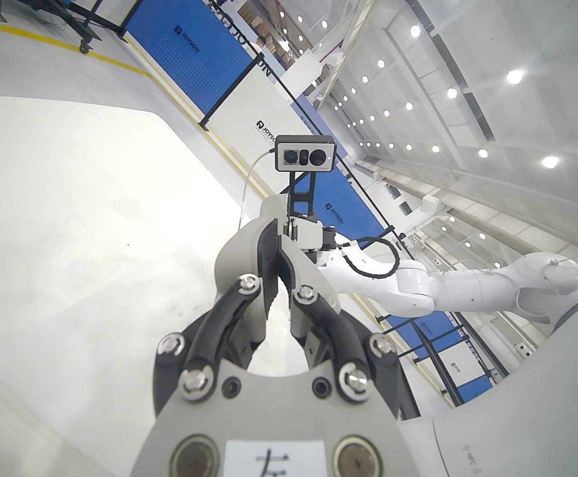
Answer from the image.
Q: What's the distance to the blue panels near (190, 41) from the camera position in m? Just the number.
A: 2.45
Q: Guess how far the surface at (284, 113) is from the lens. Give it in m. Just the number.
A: 2.78
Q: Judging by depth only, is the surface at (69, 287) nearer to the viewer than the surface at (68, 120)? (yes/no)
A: Yes
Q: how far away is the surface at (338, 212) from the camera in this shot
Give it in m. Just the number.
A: 3.43
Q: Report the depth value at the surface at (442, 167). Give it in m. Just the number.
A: 6.02
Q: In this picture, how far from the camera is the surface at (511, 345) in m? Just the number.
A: 4.05
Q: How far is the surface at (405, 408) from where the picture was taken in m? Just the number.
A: 1.61
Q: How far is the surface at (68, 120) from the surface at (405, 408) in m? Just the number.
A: 2.38
